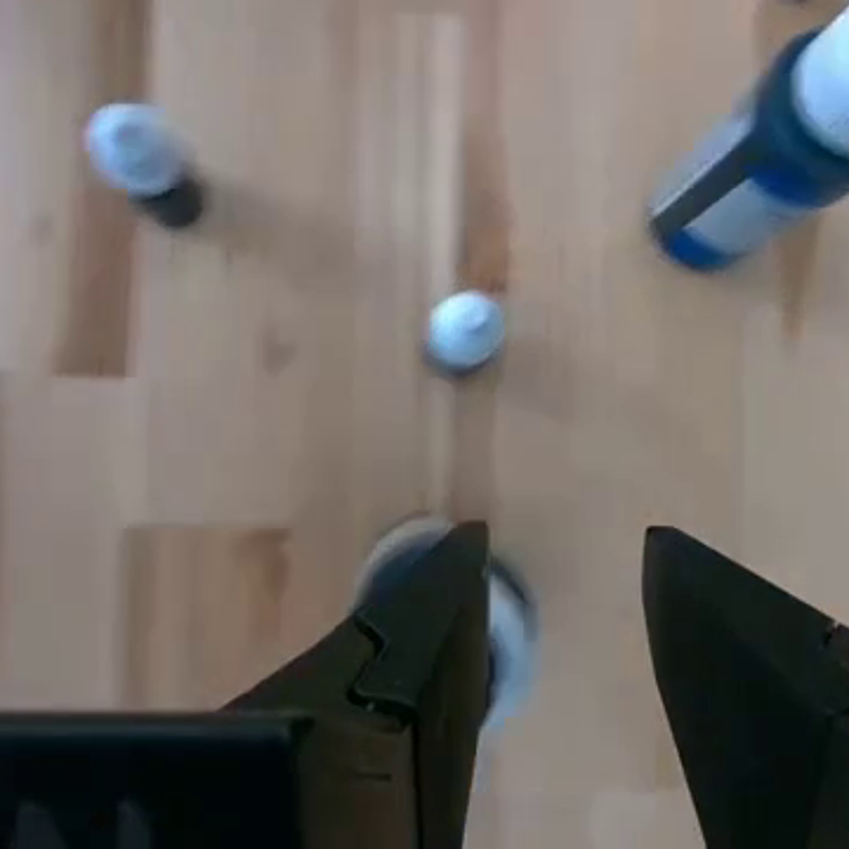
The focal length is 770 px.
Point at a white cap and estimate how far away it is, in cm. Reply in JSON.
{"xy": [130, 142], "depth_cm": 17.2}
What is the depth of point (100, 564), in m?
0.20
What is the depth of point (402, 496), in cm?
21.9
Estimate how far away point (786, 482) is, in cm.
23.9
